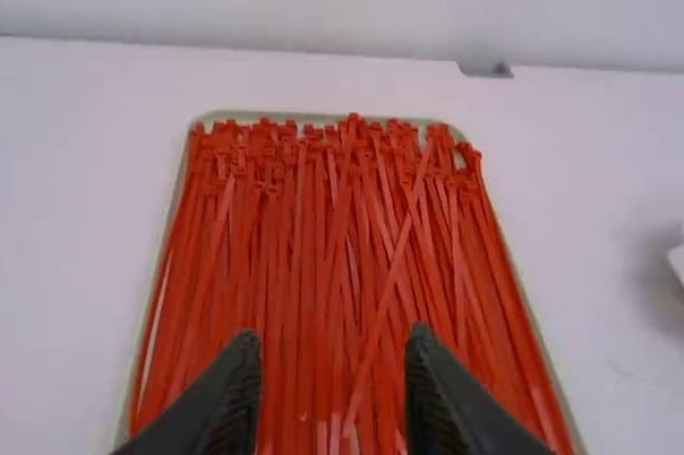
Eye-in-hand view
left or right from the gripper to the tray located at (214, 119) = left
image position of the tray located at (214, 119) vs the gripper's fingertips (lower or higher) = higher
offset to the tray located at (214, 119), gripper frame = left 110 mm, down 52 mm and forward 333 mm
